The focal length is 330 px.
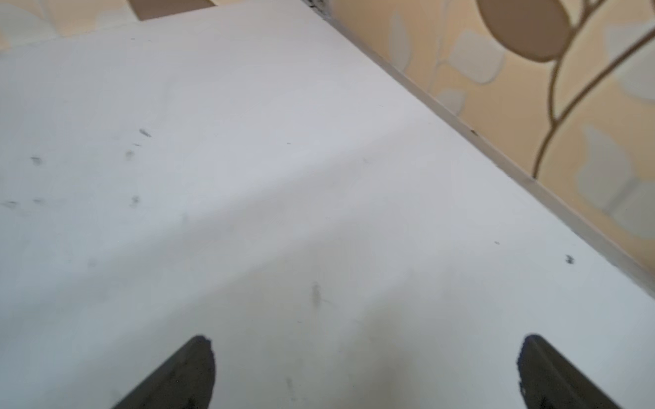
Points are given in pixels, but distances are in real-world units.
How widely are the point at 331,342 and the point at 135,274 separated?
0.122 m

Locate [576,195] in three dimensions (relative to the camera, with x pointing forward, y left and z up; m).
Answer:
(0.246, -0.200, 0.007)

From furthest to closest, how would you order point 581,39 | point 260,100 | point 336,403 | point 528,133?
point 260,100, point 528,133, point 581,39, point 336,403

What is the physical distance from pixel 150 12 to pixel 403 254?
43.9 centimetres

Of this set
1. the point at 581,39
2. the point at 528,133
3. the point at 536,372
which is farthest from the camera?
the point at 528,133

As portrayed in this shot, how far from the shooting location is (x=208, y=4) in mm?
454

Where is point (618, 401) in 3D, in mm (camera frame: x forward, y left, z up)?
(169, -153, -96)

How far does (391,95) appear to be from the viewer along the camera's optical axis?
1.095 feet

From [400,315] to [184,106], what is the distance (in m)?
0.250

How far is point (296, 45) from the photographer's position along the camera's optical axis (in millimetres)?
384

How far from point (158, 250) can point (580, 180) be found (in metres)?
0.305

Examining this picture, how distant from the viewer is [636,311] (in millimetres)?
201

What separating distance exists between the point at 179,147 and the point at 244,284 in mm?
130

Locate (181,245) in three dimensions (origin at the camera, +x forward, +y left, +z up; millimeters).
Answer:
(225, 90, -23)

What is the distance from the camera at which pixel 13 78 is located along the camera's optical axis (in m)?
0.337

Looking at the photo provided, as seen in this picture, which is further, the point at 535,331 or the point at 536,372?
the point at 535,331

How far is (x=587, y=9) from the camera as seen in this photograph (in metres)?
0.197

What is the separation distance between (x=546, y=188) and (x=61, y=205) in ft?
1.200

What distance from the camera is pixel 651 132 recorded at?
189 mm

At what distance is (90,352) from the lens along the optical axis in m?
0.191

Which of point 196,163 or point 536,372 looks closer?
point 536,372

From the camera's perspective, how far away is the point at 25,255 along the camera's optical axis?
223 mm

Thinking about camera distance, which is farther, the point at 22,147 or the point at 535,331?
the point at 22,147
